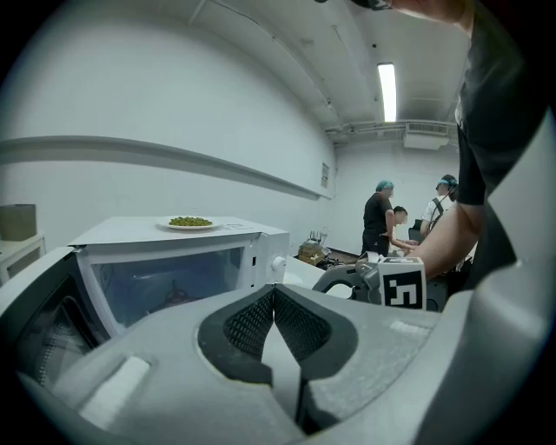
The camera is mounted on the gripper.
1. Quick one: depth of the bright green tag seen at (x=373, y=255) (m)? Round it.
Not found
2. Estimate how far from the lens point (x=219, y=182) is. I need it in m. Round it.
Approximately 1.4 metres
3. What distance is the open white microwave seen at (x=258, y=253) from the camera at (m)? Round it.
Approximately 0.3 metres
